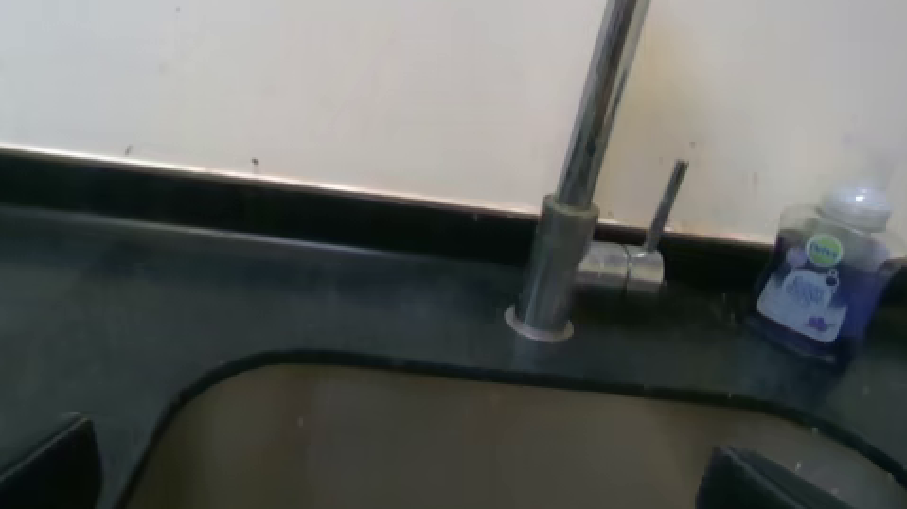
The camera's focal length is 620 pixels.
### Please report the distance between the lens and the soap bottle at x=837, y=262.
About 43 cm.

### how long is the thing, the soap bottle at x=837, y=262
About 13 cm.

### What distance separates the faucet at x=572, y=262 from the camera?
About 41 cm.

### Please give distance of the soap bottle at x=837, y=262 from the faucet at x=572, y=262.
About 19 cm.

